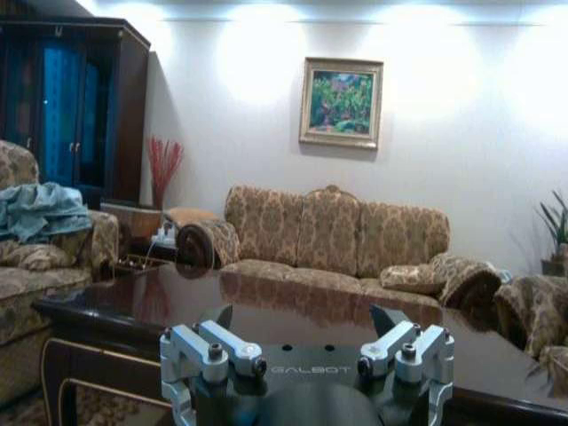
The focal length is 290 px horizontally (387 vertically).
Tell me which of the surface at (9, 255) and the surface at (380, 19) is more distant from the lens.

the surface at (380, 19)

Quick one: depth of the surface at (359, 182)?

9.4 feet

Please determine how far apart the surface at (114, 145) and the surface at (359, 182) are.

8.1 feet

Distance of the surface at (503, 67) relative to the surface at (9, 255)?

12.5 feet

